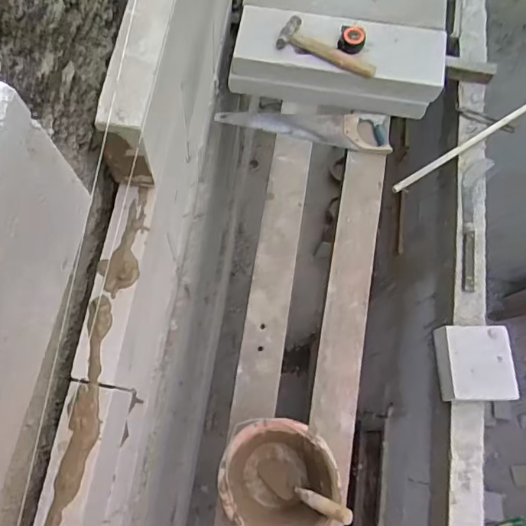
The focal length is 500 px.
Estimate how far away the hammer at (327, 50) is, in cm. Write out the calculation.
Edges: (278, 37), (375, 68)
Physical size across the view: about 29.3 cm
Apparent size = sqrt((375 - 278)^2 + (68 - 37)^2) = 102 px
Depth = focal length * physical size / apparent size = 500 * 29.3 / 102 = 143.6 cm
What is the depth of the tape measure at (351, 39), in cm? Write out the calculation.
Edges: (351, 25), (351, 54)
Physical size across the view: about 8.4 cm
Apparent size = 54 - 25 = 29 px
Depth = focal length * physical size / apparent size = 500 * 8.4 / 29 = 144.8 cm
